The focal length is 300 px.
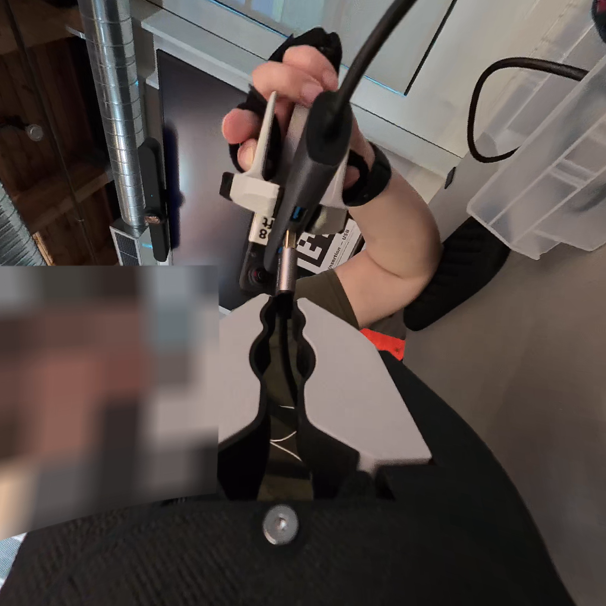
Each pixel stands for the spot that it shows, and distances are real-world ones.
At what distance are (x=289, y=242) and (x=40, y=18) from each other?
3.16 meters

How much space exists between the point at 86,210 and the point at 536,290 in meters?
4.23

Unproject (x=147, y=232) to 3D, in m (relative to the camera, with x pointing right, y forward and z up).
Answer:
(-1.796, 3.361, 0.795)

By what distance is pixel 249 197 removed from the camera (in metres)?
0.15

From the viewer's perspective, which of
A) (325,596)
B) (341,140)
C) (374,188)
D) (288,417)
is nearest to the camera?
(325,596)

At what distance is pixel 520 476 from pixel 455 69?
2.79 meters

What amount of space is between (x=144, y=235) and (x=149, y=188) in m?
1.86

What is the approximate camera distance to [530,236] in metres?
0.24

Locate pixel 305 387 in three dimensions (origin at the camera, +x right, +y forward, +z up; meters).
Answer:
(0.000, 0.081, -0.023)

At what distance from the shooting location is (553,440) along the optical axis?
198 mm

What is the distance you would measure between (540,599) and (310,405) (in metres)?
0.05

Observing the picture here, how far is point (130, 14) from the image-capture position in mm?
2058

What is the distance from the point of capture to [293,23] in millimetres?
2341

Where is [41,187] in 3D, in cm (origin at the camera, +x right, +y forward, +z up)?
(-243.5, 267.9, 106.3)

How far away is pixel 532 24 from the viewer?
1.95 m

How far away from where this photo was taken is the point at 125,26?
80.70 inches

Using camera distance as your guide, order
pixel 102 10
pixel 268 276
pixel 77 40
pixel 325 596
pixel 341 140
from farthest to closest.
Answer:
pixel 77 40 → pixel 102 10 → pixel 268 276 → pixel 341 140 → pixel 325 596

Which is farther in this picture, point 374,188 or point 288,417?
point 288,417

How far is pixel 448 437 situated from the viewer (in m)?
0.07

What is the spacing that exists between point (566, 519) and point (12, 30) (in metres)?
3.17

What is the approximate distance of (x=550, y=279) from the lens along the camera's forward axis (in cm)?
26.4

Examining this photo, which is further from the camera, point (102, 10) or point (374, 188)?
point (102, 10)

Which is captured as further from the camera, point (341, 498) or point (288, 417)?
point (288, 417)
